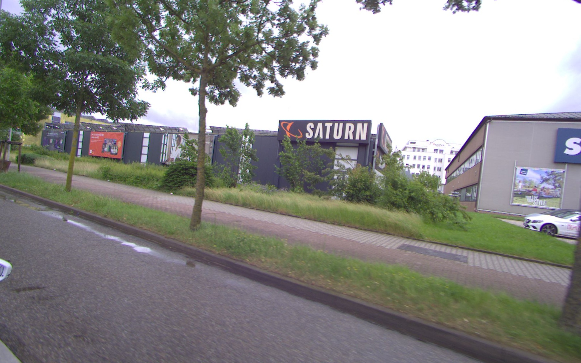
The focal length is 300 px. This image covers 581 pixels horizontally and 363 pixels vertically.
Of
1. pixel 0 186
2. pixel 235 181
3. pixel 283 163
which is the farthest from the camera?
pixel 235 181

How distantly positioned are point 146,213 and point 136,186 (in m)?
11.3

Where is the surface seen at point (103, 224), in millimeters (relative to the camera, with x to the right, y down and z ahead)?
(-4855, 866, 7696)

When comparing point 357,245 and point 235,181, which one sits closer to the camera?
point 357,245

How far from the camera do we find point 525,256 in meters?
8.61

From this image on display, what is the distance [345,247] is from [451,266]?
2.43 metres

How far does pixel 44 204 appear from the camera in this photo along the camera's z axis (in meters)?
9.50

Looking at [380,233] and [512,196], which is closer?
[380,233]

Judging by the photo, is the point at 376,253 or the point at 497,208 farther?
the point at 497,208

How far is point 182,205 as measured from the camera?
39.7 feet

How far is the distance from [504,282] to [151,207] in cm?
1040

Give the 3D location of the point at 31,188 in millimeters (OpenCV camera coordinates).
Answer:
(-9916, -52, 11355)

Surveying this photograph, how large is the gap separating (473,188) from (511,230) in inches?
1064

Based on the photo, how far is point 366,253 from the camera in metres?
7.28

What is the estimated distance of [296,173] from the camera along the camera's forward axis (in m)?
21.7

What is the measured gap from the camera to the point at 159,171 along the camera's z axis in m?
21.5

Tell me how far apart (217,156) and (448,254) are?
25.3m

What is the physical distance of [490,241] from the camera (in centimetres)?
1023

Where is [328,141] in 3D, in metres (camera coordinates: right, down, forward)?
(2.87, -3.66, 23.50)

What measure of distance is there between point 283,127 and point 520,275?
20.9 meters

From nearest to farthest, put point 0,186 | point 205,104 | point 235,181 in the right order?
1. point 205,104
2. point 0,186
3. point 235,181

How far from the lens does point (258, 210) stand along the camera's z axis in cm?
1322

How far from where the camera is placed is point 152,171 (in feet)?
61.2
